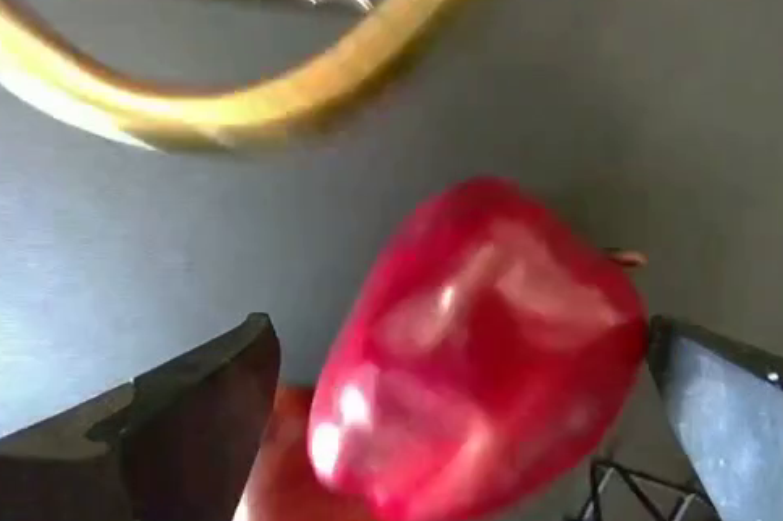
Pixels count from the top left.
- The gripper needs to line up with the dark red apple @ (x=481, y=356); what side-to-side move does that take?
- 0.2 centimetres right
